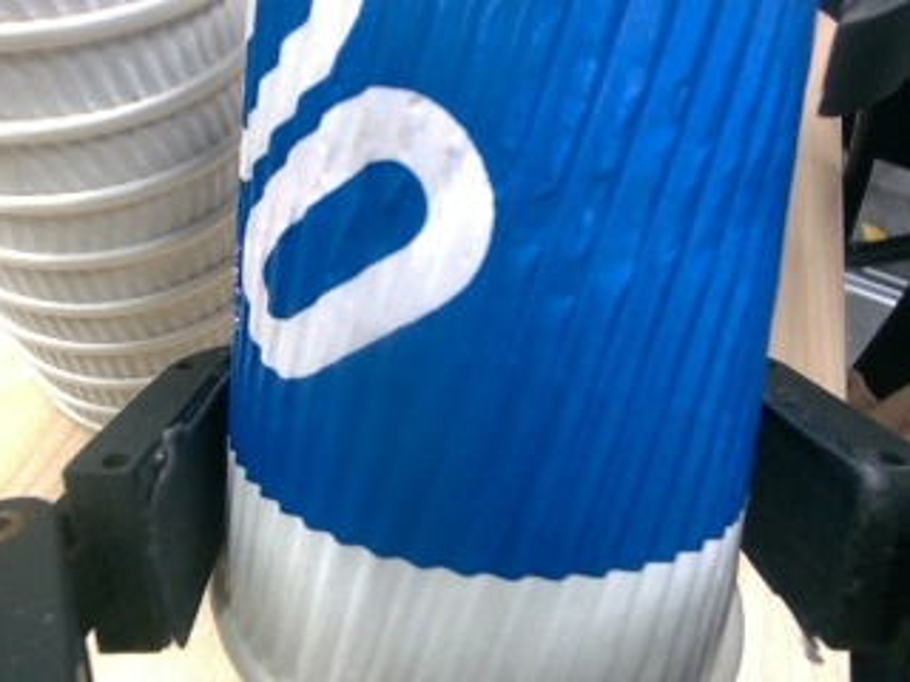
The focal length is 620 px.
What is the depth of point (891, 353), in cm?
41.9
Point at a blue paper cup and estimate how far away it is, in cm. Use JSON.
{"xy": [504, 285], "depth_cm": 5.1}
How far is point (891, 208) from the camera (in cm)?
148.6
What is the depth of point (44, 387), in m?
0.177
